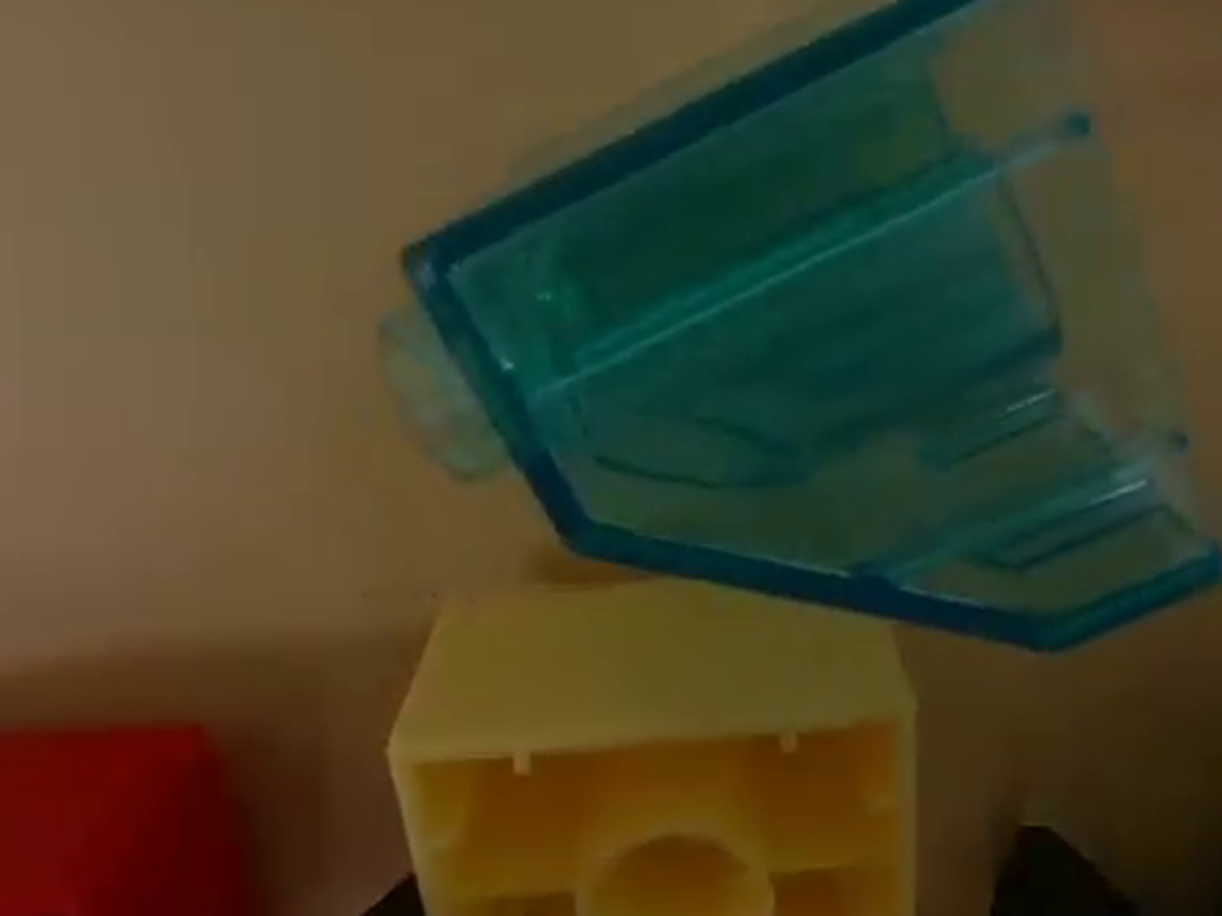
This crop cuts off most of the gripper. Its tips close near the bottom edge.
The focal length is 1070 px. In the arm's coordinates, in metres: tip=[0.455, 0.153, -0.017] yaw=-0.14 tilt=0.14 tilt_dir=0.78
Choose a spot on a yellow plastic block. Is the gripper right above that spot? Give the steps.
Yellow plastic block: at (673, 862)
Going straight down, the gripper lands at: (750, 889)
Error right in the image: about -0.007 m
Error up in the image: about 0.016 m
Image right, in the arm's axes = (cos(yaw), sin(yaw)) = (cos(-0.14), sin(-0.14)) = (0.990, -0.140)
Image up, in the arm's axes = (-sin(yaw), cos(yaw)) = (0.140, 0.990)
Move = error right * image right + error up * image up = -0.007 * (0.990, -0.140) + 0.016 * (0.140, 0.990) = (-0.005, 0.017) m
Target = tip + move = (0.455, 0.153) + (-0.005, 0.017) = (0.450, 0.170) m
Distance to move = sqrt((-0.005)^2 + 0.017^2) = 0.018 m
Lined up (within 0.02 m)? 0.018 < 0.02, so yes
